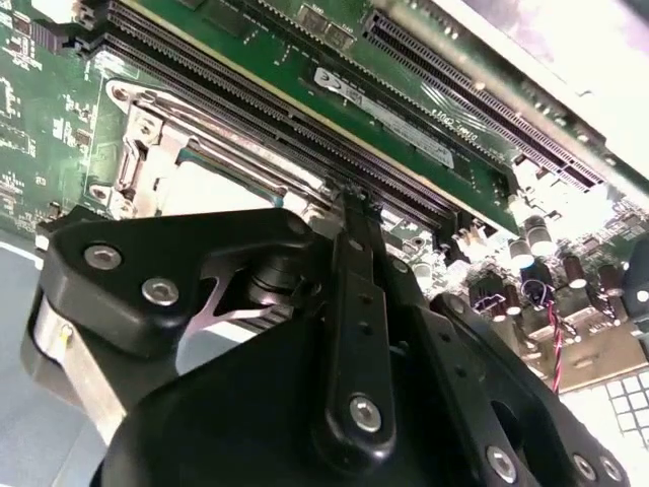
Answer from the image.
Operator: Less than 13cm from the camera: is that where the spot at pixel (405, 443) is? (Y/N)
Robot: Y
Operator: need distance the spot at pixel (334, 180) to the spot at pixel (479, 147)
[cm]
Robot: 5.1cm
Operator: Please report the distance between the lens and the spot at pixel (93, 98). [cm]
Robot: 14.1cm
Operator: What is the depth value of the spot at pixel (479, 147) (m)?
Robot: 0.134m
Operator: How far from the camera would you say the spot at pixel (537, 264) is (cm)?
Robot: 16.6cm
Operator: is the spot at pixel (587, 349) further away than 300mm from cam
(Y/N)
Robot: N
